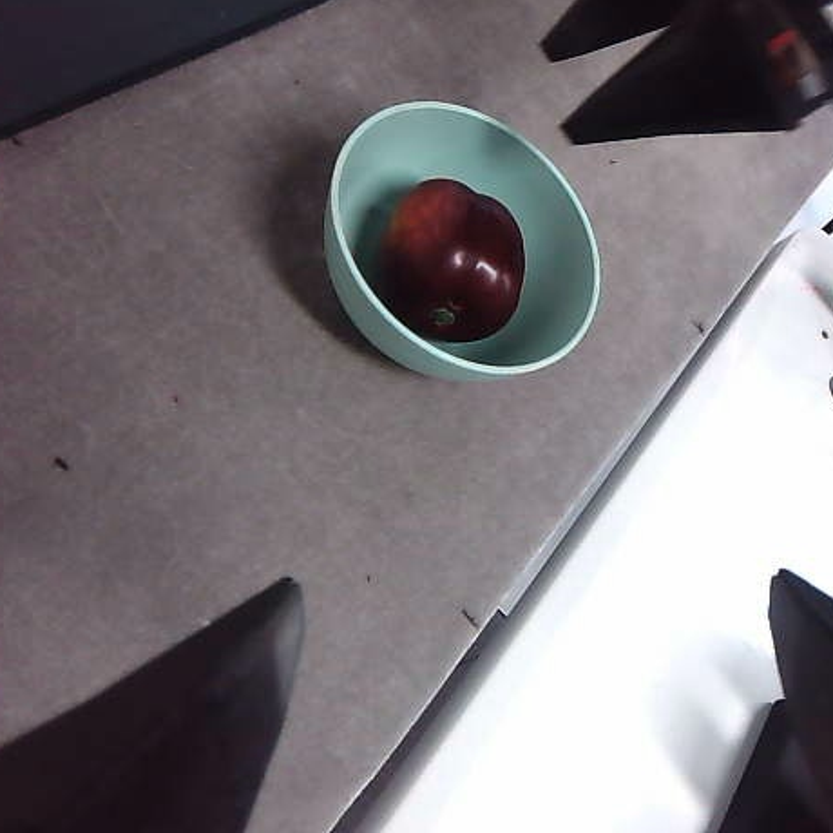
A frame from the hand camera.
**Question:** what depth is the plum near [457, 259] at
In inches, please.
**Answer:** 12.6 inches

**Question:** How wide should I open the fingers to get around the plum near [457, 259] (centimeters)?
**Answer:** 5.8 centimeters

